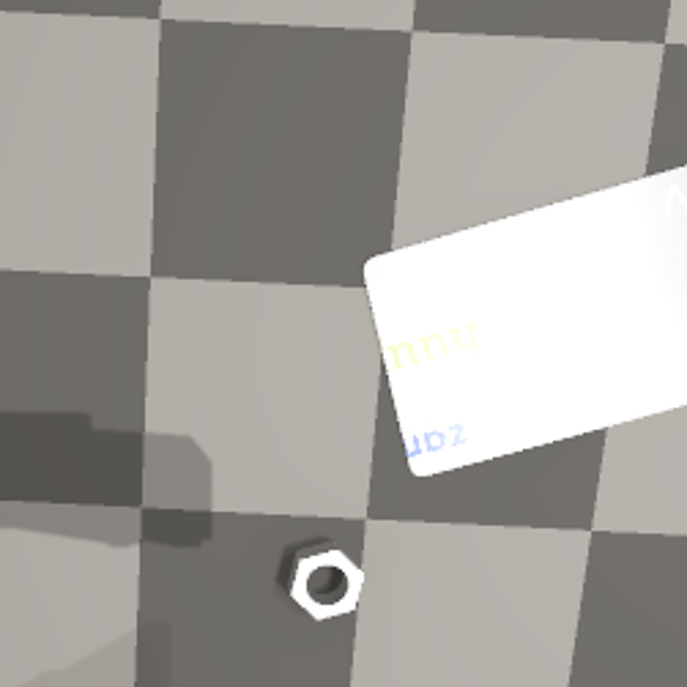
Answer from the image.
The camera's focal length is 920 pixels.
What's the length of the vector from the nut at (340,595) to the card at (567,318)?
Estimated: 8.5 centimetres.
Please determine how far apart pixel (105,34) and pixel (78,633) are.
Approximately 14.2 centimetres.
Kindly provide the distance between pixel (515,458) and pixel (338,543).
About 4.8 centimetres, straight-line.
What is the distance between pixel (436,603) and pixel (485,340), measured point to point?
It's about 6.6 centimetres.
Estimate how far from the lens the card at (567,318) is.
The card at (567,318) sits about 23.2 centimetres away.
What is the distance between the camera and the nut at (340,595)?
It's 22.4 centimetres away.
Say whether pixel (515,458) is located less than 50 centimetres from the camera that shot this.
Yes.
